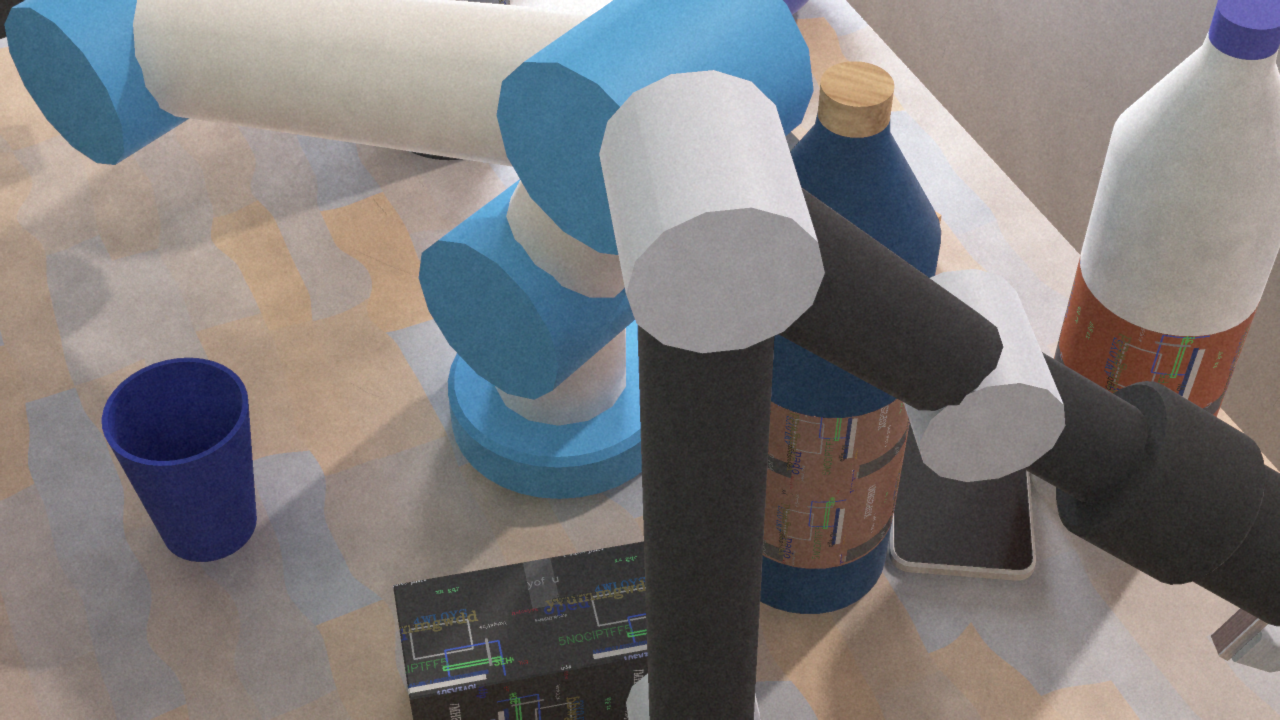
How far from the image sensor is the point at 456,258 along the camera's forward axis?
2.801 feet

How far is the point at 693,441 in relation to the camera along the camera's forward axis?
540mm

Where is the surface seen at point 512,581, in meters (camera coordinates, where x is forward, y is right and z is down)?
(0.810, -0.060, 0.105)

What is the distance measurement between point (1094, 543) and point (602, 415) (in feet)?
1.090

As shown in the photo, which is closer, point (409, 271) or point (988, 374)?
point (988, 374)

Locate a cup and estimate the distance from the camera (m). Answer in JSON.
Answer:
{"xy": [183, 425], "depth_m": 0.912}

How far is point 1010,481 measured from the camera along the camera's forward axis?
0.941 m

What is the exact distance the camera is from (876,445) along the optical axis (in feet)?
2.629

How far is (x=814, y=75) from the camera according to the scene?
1.204 metres

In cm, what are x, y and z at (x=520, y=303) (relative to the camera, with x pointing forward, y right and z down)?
(83.8, -5.9, -2.8)

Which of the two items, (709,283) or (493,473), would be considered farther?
(493,473)

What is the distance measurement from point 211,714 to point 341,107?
0.307m

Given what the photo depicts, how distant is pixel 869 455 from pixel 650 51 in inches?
8.72

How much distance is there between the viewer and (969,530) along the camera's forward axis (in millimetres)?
918

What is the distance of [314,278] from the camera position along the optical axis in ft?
3.487

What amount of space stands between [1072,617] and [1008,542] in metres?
0.052

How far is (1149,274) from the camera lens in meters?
0.794

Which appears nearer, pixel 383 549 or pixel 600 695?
pixel 600 695
